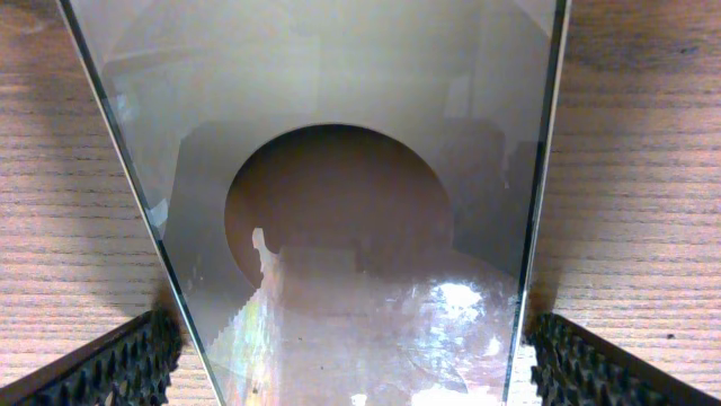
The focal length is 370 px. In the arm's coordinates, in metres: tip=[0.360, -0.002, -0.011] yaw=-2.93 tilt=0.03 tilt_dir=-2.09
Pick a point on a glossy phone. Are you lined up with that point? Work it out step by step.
Glossy phone: at (361, 226)
Going straight down, the gripper lands at: (359, 333)
Offset right in the picture: about 0.000 m
Offset up in the picture: about 0.035 m
Picture right, in the arm's axes = (cos(yaw), sin(yaw)) = (cos(-2.93), sin(-2.93)) = (-0.978, -0.210)
Picture up, in the arm's axes = (-sin(yaw), cos(yaw)) = (0.210, -0.978)
Move = offset right * picture right + offset up * picture up = 0.000 * (-0.978, -0.210) + 0.035 * (0.210, -0.978) = (0.007, -0.034) m
Goal = tip + move = (0.360, -0.002) + (0.007, -0.034) = (0.367, -0.036) m
Distance to move = sqrt(0.007^2 + (-0.034)^2) = 0.035 m
Lined up (within 0.02 m)? 0.035 >= 0.02, so no
